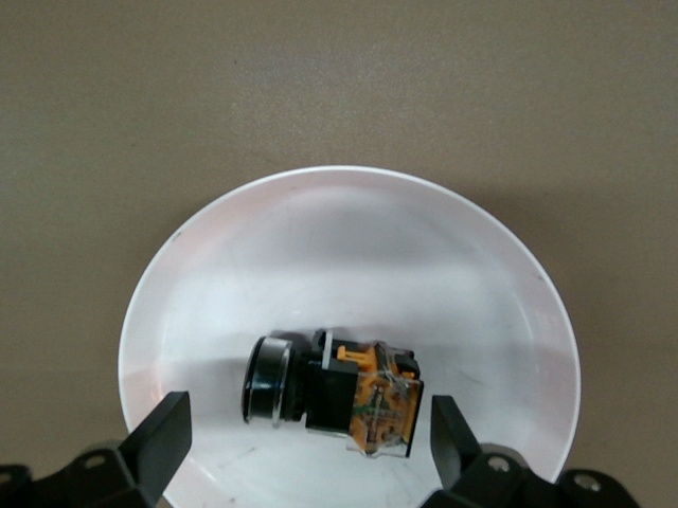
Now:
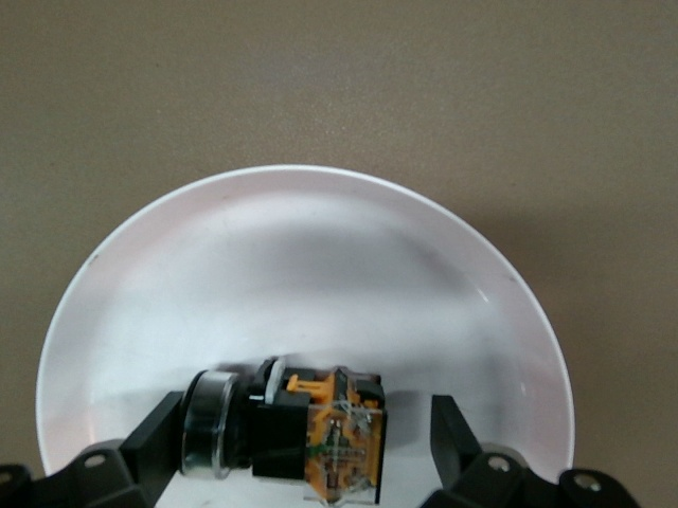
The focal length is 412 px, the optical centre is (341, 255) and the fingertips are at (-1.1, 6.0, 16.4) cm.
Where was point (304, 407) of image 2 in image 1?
[353, 374]
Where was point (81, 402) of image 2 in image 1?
[153, 359]
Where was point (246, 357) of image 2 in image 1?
[298, 327]
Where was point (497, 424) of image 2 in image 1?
[511, 399]
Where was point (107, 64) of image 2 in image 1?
[189, 58]
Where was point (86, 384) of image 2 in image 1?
[158, 344]
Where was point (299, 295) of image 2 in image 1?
[348, 277]
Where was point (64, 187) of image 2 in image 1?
[143, 168]
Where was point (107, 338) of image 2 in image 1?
[178, 305]
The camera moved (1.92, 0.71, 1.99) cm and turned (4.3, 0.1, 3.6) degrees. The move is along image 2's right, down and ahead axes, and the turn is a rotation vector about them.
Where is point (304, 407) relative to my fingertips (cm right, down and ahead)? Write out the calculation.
In image 1: (353, 374)
Lens distortion: small
With the camera's turn undone = (353, 374) rotated by (-4.3, -0.1, -3.6) degrees = (361, 407)
Parallax in x = 361 − 304 = 57 px
Pixels from centre = 361 − 341 = 20 px
Depth = (focal length × move right − pixels from centre × move ahead) ÷ parallax = (412 × 1.92 − 20 × 1.99) ÷ 57 = (791.04 − 39.8) ÷ 57 = 751.24 ÷ 57 = 13.2 cm
Right of the camera = (x − centre x) × depth ÷ focal length = (304 − 341) × 13.2 ÷ 412 = -1.2 cm
Down from the camera = (y − centre y) × depth ÷ focal length = (407 − 255) × 13.2 ÷ 412 = 4.9 cm
Offset = (right, down, depth) − fingertips = (-1.2, 4.9, 13.2) − (-1.1, 6.0, 16.4) = (-0.1, -1.1, -3.2) cm
Between the fingers? maybe
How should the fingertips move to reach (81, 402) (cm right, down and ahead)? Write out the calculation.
In image 1: (153, 359)
Lens distortion: small
With the camera's turn undone = (153, 359) rotated by (-4.3, -0.1, -3.6) degrees = (156, 405)
Parallax in x = 156 − 81 = 75 px
Pixels from centre = 156 − 341 = -185 px
Depth = (focal length × move right − pixels from centre × move ahead) ÷ parallax = (412 × 1.92 − (-185) × 1.99) ÷ 75 = (791.04 − (-368.15)) ÷ 75 = 1159.19 ÷ 75 = 15.5 cm
Right of the camera = (x − centre x) × depth ÷ focal length = (81 − 341) × 15.5 ÷ 412 = -9.8 cm
Down from the camera = (y − centre y) × depth ÷ focal length = (402 − 255) × 15.5 ÷ 412 = 5.5 cm
Offset = (right, down, depth) − fingertips = (-9.8, 5.5, 15.5) − (-1.1, 6.0, 16.4) = (-8.7, -0.5, -0.9) cm
Between the fingers? no
